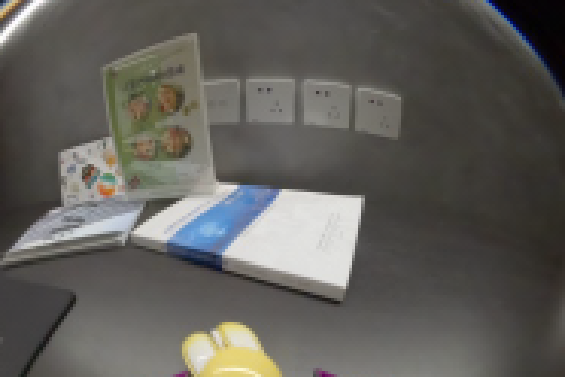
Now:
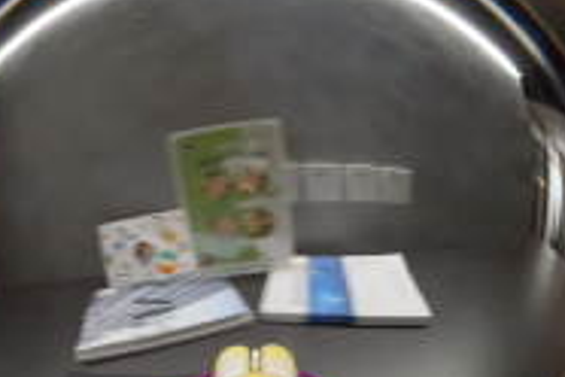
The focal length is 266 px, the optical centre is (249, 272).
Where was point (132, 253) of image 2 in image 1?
[80, 176]
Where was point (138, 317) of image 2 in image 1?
[53, 232]
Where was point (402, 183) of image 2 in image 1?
[386, 111]
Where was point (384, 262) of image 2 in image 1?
[333, 203]
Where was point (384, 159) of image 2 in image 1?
[359, 79]
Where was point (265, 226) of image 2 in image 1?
[182, 146]
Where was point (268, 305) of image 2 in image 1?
[141, 228]
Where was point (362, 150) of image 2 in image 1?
[326, 66]
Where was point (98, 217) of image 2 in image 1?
[65, 145]
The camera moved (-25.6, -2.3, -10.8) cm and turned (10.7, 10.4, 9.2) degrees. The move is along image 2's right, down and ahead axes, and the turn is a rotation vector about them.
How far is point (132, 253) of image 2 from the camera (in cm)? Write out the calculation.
In image 1: (80, 176)
Lens distortion: too large to triangulate
Estimated depth ≈ 56.9 cm
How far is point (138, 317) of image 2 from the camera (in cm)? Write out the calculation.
In image 1: (53, 232)
Lens distortion: too large to triangulate
Estimated depth ≈ 44.7 cm
